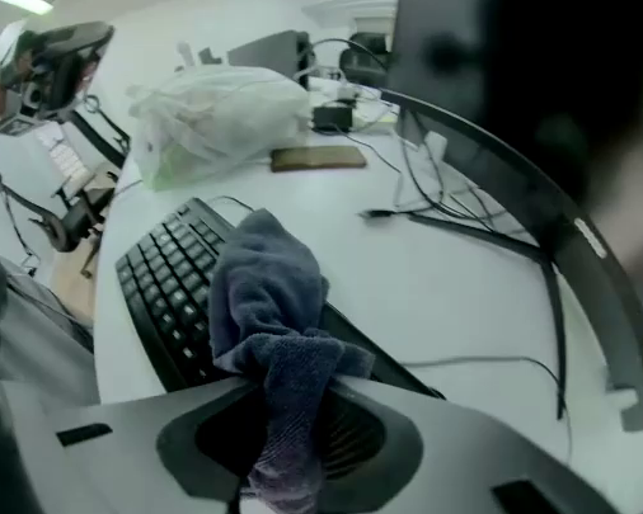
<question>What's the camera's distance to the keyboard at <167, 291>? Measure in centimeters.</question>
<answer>13.5 cm</answer>
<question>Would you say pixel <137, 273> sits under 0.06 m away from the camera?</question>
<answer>No</answer>
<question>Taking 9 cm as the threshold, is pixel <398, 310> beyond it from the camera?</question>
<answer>Yes</answer>
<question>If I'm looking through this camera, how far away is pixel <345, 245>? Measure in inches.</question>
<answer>8.0 in</answer>
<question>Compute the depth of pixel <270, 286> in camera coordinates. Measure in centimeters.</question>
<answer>11.3 cm</answer>
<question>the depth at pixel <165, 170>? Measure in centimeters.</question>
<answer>24.9 cm</answer>
